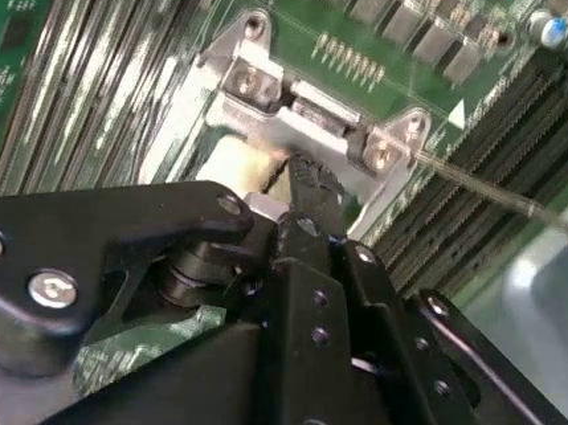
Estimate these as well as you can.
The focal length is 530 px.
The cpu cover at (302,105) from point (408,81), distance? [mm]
around 31 millimeters
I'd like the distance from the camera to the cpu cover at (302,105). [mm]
around 151 millimeters
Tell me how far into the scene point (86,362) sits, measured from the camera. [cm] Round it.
around 21 centimeters
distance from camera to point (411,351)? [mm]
around 91 millimeters
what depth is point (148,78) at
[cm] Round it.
around 15 centimeters
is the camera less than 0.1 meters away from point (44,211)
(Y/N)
Y
